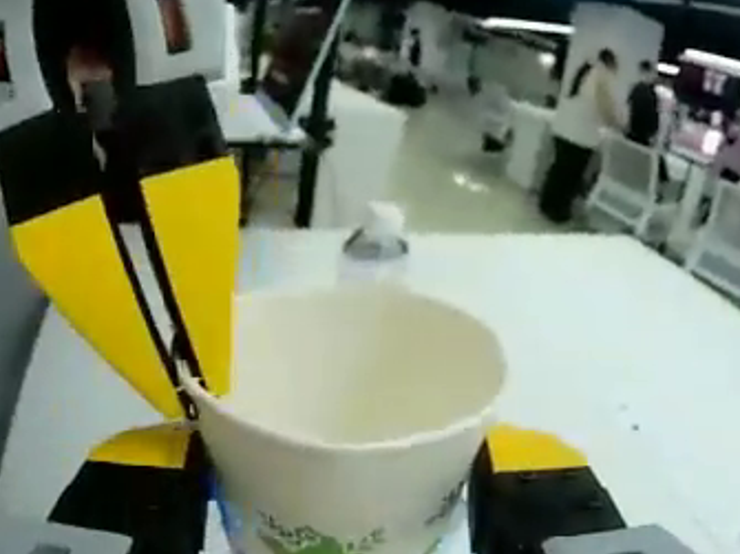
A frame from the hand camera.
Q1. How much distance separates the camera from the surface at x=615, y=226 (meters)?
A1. 2.766 m

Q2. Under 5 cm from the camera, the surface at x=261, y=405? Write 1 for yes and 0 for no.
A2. 0

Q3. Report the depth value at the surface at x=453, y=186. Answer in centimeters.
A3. 381.0 cm

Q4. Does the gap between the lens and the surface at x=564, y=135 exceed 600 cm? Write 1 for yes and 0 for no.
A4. 0

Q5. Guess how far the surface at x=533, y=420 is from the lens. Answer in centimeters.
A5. 44.6 cm

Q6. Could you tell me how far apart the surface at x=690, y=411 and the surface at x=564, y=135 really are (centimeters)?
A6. 301.9 cm

